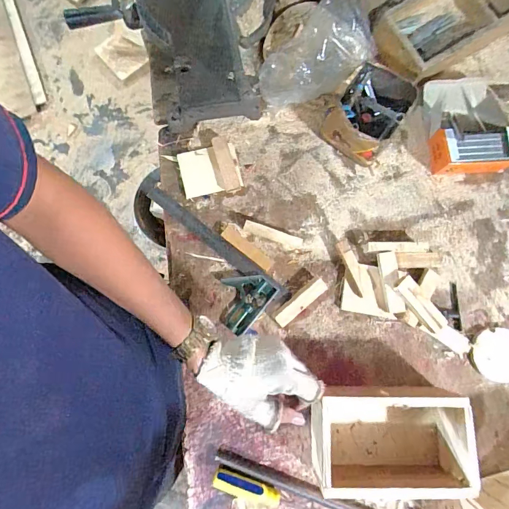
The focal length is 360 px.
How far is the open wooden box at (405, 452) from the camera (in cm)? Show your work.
Edges: (310, 446), (477, 446)
Actual size ≈ 22.8 cm
Size in the image = 477 - 310 = 167 px
Distance = focal length × actual size / size in the image = 360 × 22.8 / 167 = 49.1 cm
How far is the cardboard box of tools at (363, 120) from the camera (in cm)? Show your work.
Edges: (397, 74), (339, 152)
Actual size ≈ 16.1 cm
Size in the image = √((397 - 339)² + (152 - 74)²) = 97 px
Distance = focal length × actual size / size in the image = 360 × 16.1 / 97 = 59.8 cm
